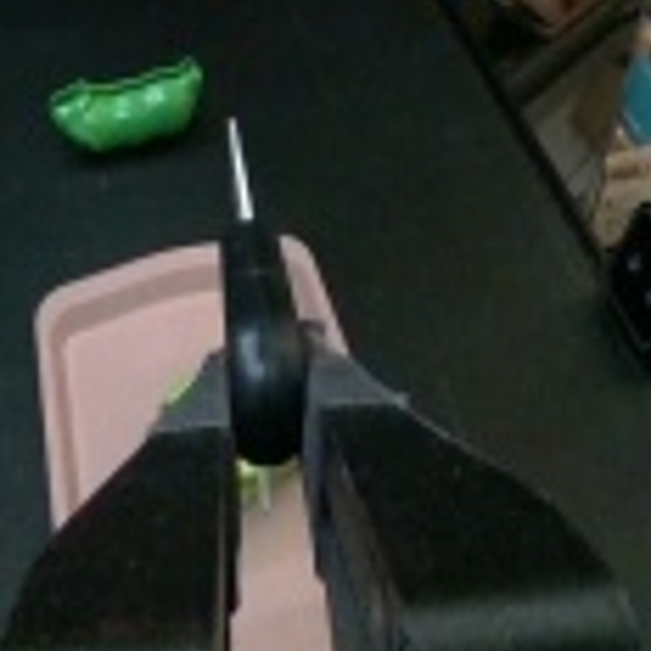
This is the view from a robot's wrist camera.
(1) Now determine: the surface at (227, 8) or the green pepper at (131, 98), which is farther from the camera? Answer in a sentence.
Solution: Ranking the surface at (227, 8) and the green pepper at (131, 98) by depth, the farther comes out as the surface at (227, 8).
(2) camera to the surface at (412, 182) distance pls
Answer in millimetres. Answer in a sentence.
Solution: Looking through the camera, the surface at (412, 182) is about 497 millimetres away.
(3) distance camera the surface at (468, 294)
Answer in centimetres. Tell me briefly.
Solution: The depth of the surface at (468, 294) is 45.8 centimetres.
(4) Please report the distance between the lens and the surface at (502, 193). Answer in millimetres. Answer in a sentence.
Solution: Along the camera's viewing axis, the surface at (502, 193) is 497 millimetres out.
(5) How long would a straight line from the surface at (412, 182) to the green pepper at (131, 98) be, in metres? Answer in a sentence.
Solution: The actual distance between the surface at (412, 182) and the green pepper at (131, 98) is close to 0.160 metres.
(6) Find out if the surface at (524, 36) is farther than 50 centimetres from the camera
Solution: yes
